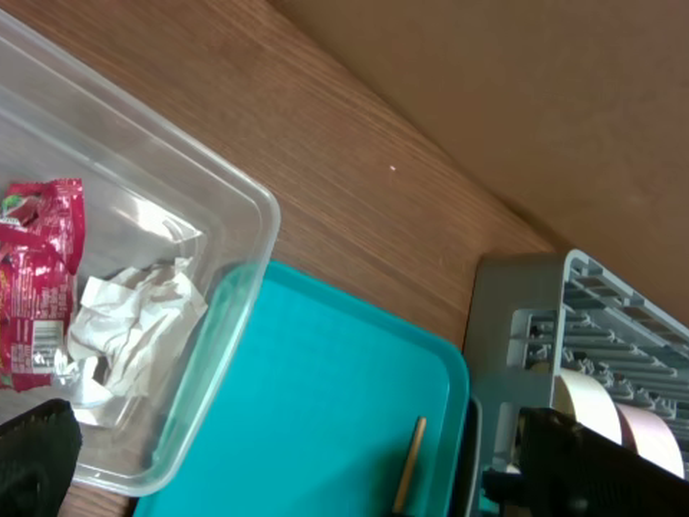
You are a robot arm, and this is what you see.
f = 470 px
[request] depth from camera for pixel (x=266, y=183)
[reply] around 0.408 metres
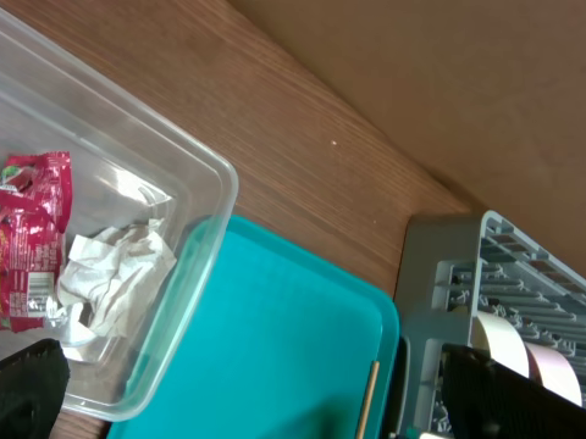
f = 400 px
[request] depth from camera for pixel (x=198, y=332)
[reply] around 0.366 metres
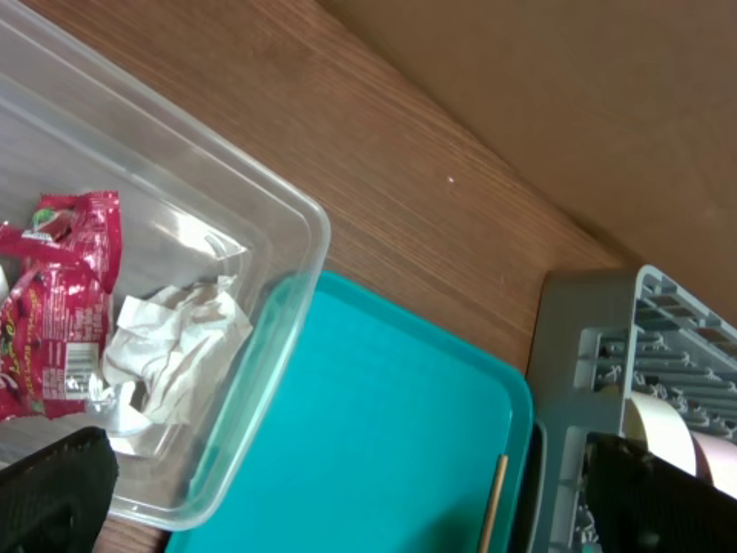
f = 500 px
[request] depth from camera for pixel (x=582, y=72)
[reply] around 0.409 metres
